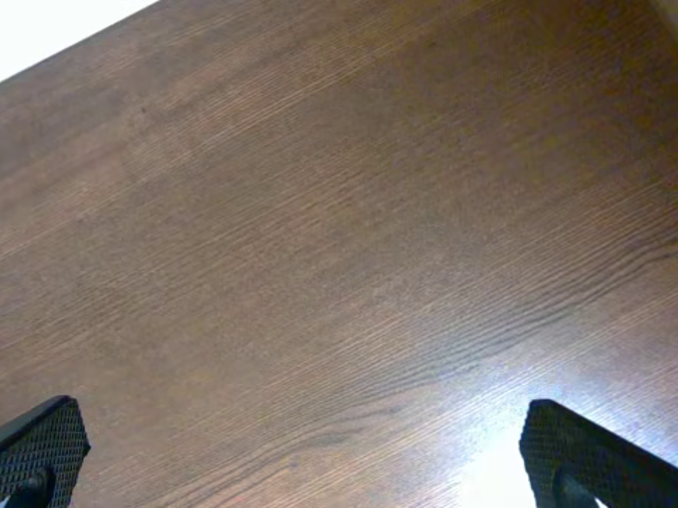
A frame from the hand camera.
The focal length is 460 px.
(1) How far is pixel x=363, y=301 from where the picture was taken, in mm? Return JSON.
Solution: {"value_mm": 392}
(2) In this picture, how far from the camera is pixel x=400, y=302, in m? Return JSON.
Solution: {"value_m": 0.394}
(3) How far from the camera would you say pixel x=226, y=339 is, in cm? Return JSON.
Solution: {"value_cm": 38.0}
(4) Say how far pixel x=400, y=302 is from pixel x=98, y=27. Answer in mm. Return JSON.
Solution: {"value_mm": 362}
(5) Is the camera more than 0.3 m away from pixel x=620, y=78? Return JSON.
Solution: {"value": true}
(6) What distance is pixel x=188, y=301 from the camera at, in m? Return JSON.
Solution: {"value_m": 0.381}
